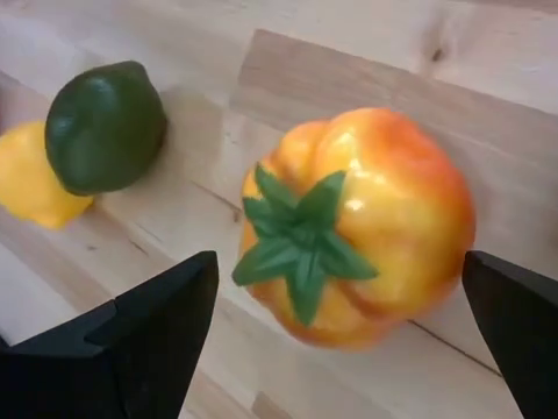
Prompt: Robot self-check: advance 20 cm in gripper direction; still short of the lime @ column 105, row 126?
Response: No.

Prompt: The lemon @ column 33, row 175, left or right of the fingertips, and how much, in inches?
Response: About 7.0 in left.

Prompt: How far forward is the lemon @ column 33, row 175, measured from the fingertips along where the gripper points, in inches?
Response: Approximately 4.6 in.

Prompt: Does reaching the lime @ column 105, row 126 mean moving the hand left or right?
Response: Easy: left.

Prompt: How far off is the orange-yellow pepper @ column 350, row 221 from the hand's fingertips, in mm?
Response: 16 mm from the fingertips.

